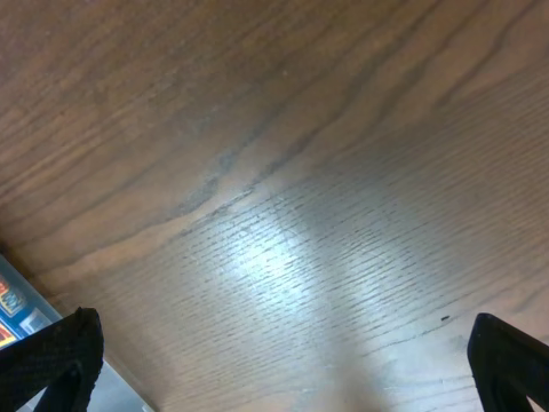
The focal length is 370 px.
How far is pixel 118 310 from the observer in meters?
0.29

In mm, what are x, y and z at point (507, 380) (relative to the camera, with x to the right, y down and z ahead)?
(51, 38, 79)

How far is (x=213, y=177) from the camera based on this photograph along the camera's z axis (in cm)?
23.7

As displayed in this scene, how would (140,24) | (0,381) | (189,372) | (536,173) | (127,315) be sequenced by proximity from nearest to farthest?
(0,381), (140,24), (536,173), (127,315), (189,372)

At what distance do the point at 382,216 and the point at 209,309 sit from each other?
0.14 meters

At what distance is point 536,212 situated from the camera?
242mm

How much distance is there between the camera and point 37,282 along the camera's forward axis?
0.28 metres

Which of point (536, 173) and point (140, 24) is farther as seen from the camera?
point (536, 173)

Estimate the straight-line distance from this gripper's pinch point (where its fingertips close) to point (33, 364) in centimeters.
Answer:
5.4

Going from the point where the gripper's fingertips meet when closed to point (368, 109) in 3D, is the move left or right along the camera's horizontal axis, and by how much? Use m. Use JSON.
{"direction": "right", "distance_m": 0.053}

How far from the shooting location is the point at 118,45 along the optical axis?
20.5 cm

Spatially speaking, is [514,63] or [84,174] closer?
[514,63]

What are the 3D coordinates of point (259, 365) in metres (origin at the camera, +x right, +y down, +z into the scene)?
(-0.013, 0.132, 0.308)

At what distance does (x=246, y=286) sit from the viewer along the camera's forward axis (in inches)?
10.74

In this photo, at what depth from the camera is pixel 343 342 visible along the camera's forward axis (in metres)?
0.30

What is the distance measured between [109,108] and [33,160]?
6.3 centimetres

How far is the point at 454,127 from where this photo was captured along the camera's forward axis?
0.22m

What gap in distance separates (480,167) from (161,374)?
292mm

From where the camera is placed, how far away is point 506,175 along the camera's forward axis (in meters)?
0.23

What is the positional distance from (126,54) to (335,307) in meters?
0.22

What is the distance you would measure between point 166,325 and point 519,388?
26.0cm

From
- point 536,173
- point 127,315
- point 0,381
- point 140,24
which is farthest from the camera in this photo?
point 127,315

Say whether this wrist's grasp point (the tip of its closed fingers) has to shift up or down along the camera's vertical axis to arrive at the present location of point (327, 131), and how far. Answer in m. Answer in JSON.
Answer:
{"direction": "up", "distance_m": 0.079}

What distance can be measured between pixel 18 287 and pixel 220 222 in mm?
148

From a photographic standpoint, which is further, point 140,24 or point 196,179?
point 196,179

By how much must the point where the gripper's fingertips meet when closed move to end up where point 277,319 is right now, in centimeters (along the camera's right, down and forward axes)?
(0.0, 5.3, 19.1)

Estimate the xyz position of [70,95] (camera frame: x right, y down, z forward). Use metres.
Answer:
(-0.118, -0.064, 0.217)
